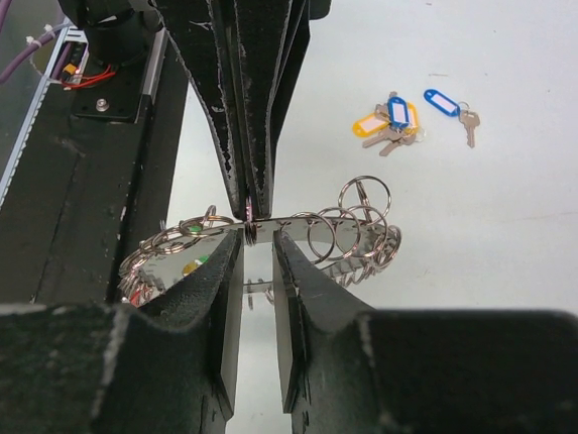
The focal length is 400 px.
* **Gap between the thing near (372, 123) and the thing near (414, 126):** 2 cm
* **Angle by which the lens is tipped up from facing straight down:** 26°
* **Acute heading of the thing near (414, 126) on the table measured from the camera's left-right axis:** 75°
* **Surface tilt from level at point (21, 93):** 0°
